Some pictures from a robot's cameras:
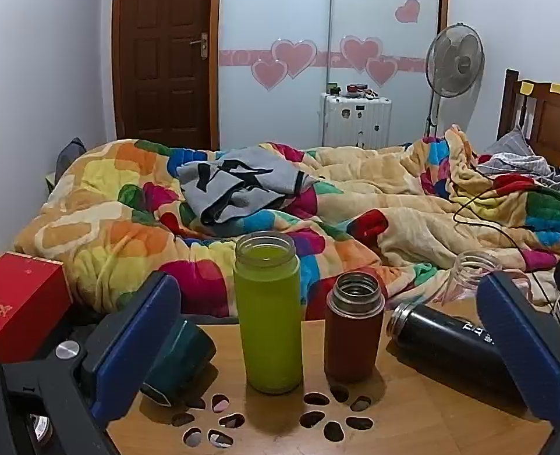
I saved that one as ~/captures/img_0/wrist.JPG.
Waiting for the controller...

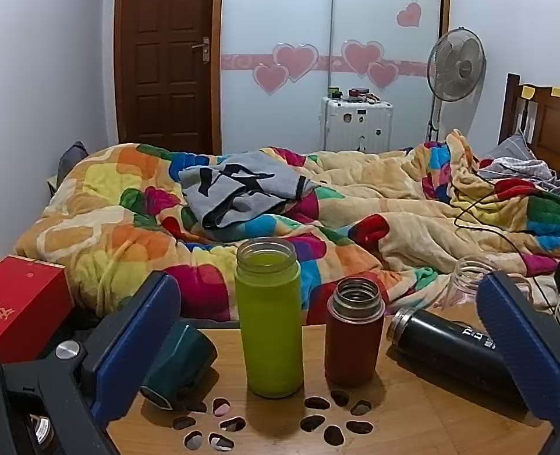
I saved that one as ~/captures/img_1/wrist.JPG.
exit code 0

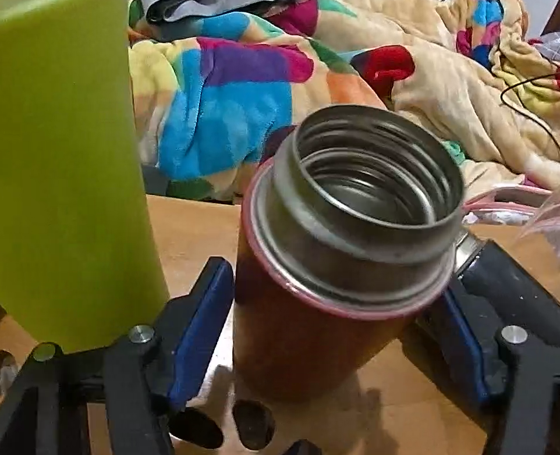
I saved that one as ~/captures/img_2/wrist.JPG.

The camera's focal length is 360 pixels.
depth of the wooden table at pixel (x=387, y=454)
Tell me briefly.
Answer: Approximately 5.8 inches.
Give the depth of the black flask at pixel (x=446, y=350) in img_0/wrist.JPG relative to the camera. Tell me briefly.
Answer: Roughly 14.3 inches.
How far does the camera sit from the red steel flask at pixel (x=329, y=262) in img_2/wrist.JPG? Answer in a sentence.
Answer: I'd estimate 3.0 inches.
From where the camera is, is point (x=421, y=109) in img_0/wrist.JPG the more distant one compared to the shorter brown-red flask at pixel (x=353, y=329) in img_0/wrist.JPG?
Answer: yes
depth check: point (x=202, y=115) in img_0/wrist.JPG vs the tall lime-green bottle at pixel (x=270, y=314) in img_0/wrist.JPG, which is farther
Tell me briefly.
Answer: Probably point (x=202, y=115) in img_0/wrist.JPG.
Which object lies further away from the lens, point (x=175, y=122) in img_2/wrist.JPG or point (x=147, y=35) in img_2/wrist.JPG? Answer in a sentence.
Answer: Point (x=147, y=35) in img_2/wrist.JPG is farther.
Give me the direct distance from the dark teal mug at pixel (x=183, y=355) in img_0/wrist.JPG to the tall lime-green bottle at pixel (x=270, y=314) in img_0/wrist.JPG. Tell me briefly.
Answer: About 4.5 inches apart.
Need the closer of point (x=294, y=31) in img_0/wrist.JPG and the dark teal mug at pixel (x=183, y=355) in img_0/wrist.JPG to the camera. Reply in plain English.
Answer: The dark teal mug at pixel (x=183, y=355) in img_0/wrist.JPG, it seems.
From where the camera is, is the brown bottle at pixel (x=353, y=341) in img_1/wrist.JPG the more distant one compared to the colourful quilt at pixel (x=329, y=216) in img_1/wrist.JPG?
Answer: no
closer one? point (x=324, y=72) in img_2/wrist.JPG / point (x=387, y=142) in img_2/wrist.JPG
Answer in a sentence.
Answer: Point (x=387, y=142) in img_2/wrist.JPG sits closer.
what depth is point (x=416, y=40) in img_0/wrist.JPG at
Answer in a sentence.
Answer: The camera is 80.0 inches from point (x=416, y=40) in img_0/wrist.JPG.
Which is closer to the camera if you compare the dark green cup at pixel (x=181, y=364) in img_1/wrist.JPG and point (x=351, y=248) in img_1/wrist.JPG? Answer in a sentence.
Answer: The dark green cup at pixel (x=181, y=364) in img_1/wrist.JPG is nearer.
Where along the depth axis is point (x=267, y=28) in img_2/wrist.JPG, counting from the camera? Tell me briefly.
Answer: Close to 18.9 inches.
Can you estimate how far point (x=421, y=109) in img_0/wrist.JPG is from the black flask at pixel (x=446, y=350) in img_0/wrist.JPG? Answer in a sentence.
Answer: It's about 89.1 inches.
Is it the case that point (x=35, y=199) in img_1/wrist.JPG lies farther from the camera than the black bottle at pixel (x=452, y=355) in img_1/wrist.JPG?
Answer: yes
